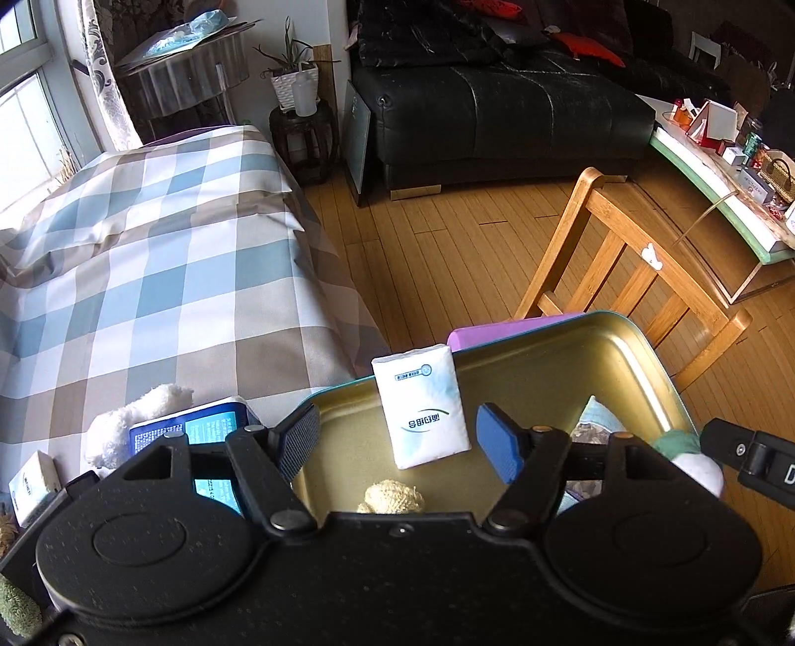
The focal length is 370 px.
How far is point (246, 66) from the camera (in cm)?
69.7
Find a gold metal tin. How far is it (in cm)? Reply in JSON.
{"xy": [587, 363], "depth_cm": 29.0}
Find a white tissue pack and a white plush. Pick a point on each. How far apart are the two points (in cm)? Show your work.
White tissue pack: pixel (423, 405), depth ≈ 23.1 cm
White plush: pixel (114, 434), depth ≈ 20.1 cm
Difference across the image ≈ 22.3 cm
Depth difference = 23.1 - 20.1 = 3.0 cm
Distance = √(difference across the image² + depth difference²) = √(22.3² + 3.0²) = 22.5 cm
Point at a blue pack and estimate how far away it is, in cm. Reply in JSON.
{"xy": [199, 428], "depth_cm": 20.3}
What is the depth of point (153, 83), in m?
0.550
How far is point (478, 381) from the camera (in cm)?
28.3
